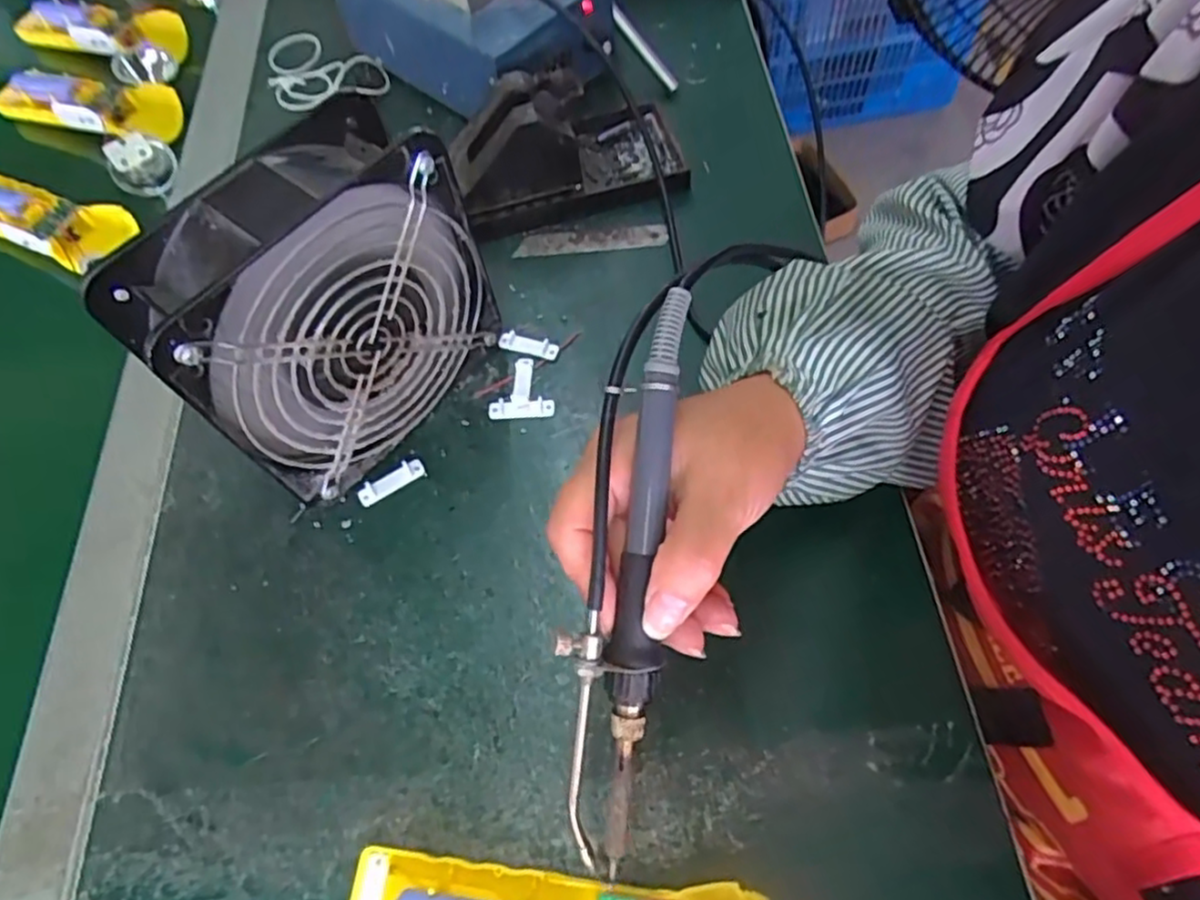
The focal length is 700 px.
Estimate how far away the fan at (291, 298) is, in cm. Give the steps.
Edges: (444, 143), (186, 403)
Physical size ≈ 17.9 cm
Apparent size = sqrt((444 - 186)^2 + (403 - 143)^2) = 366 px
Depth = focal length * physical size / apparent size = 700 * 17.9 / 366 = 34.2 cm
